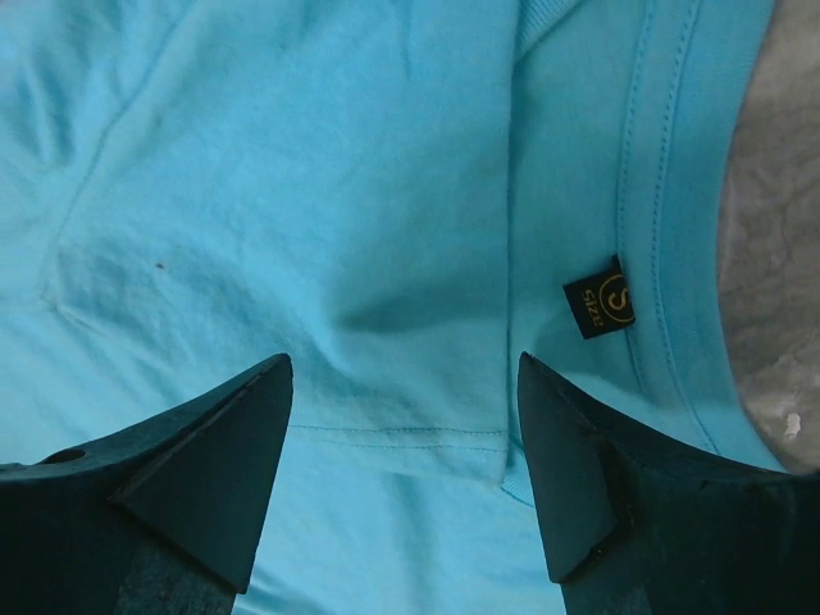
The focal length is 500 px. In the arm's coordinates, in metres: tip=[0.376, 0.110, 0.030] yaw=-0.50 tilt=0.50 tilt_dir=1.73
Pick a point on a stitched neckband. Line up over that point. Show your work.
Stitched neckband: pixel (673, 192)
Going straight down, the gripper lands at: (421, 339)
Error right in the image ≈ 0.064 m
Error up in the image ≈ 0.053 m
Image right, in the arm's axes = (cos(yaw), sin(yaw)) = (cos(-0.50), sin(-0.50)) = (0.878, -0.479)
Image up, in the arm's axes = (-sin(yaw), cos(yaw)) = (0.479, 0.878)
Move = error right · image right + error up · image up = 0.064 · (0.878, -0.479) + 0.053 · (0.479, 0.878) = (0.082, 0.016) m
Goal = tip + move = (0.376, 0.110) + (0.082, 0.016) = (0.458, 0.126) m
Distance to move = √(0.082² + 0.016²) = 0.084 m
Lined up before moving (within 0.02 m)? 0.084 ≥ 0.02, so no
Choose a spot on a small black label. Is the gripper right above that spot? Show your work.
Small black label: pixel (598, 299)
Going straight down, the gripper lands at: (421, 339)
Error right in the image ≈ 0.051 m
Error up in the image ≈ 0.023 m
Image right, in the arm's axes = (cos(yaw), sin(yaw)) = (cos(-0.50), sin(-0.50)) = (0.878, -0.479)
Image up, in the arm's axes = (-sin(yaw), cos(yaw)) = (0.479, 0.878)
Move = error right · image right + error up · image up = 0.051 · (0.878, -0.479) + 0.023 · (0.479, 0.878) = (0.056, -0.004) m
Goal = tip + move = (0.376, 0.110) + (0.056, -0.004) = (0.432, 0.106) m
Distance to move = √(0.056² + (-0.004)²) = 0.056 m
Lined up (within 0.02 m)? 0.056 ≥ 0.02, so no
